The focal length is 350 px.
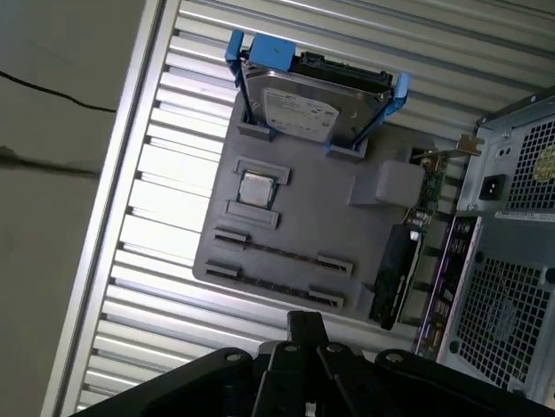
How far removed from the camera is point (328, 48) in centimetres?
37.9

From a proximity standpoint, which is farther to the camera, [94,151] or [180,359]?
[94,151]

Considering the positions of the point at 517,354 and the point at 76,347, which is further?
the point at 76,347

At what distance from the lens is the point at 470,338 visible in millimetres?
286

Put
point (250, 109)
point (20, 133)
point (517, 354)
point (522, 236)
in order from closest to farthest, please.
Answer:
1. point (517, 354)
2. point (522, 236)
3. point (250, 109)
4. point (20, 133)

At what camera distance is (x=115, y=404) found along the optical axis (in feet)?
0.265

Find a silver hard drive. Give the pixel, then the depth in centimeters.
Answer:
[306, 107], 27.1 centimeters

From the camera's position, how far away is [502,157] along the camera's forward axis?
337mm

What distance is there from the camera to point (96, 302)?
1.238ft

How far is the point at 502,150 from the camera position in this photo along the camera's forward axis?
34.1cm

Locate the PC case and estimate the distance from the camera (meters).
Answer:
(518, 263), 0.256 meters

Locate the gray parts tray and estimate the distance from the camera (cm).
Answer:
(350, 229), 37.0 cm

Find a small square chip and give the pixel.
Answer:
(255,187)

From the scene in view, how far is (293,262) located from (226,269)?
70mm

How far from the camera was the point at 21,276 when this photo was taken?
3.826ft

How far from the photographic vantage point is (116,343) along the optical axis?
1.239 feet

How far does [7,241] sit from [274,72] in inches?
51.80

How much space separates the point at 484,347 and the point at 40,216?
1.310 metres

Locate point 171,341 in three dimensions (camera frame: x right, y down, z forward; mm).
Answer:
(-115, 144, 376)

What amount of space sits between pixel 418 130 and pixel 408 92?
43mm

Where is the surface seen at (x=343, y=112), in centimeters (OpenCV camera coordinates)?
(4.9, -7.1, 26.2)
